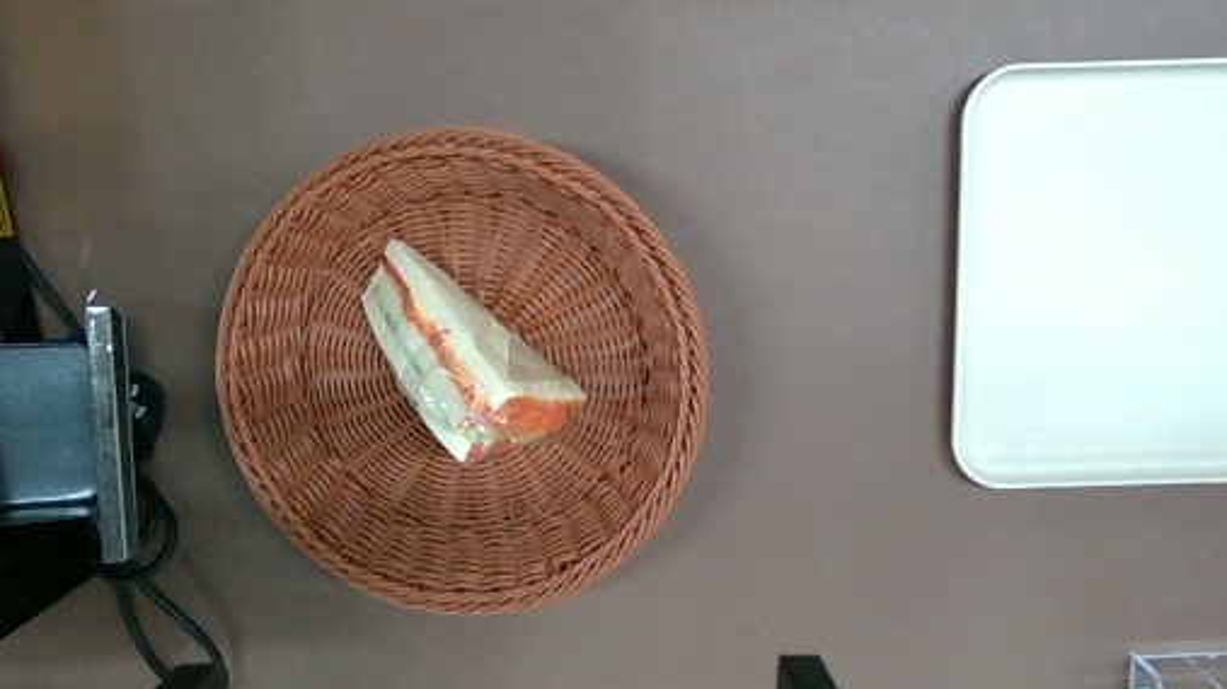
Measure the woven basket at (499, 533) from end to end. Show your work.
Real span ≈ 28.8 cm
Endpoints: (219, 369), (705, 369)
Span in the image = 705 - 219 = 486 px
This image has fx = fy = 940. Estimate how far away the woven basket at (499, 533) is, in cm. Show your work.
Distance = focal length · real span / span in the image = 940 · 28.8 / 486 = 55.7 cm
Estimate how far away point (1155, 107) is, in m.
0.573
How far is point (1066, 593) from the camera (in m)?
0.634
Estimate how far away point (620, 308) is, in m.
0.590
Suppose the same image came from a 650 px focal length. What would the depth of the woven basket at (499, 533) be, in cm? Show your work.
Distance = focal length · real span / span in the image = 650 · 28.8 / 486 = 38.5 cm
